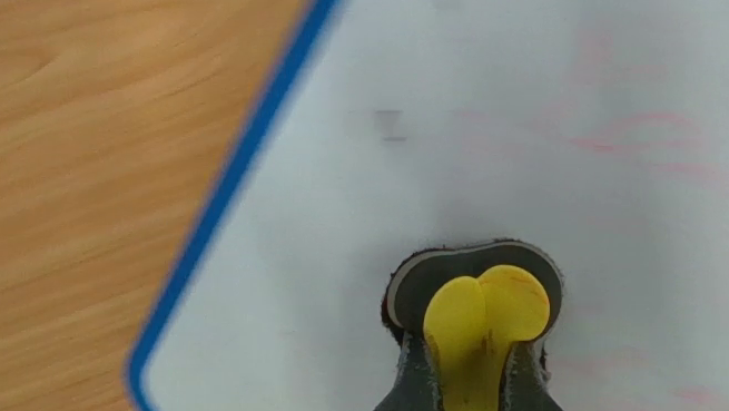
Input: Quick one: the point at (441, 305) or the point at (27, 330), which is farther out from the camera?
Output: point at (27, 330)
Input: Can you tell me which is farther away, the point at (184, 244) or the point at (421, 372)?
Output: point at (184, 244)
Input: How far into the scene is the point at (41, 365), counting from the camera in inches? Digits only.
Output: 9.7
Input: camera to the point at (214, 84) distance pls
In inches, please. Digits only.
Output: 10.6
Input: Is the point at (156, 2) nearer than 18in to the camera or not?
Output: yes
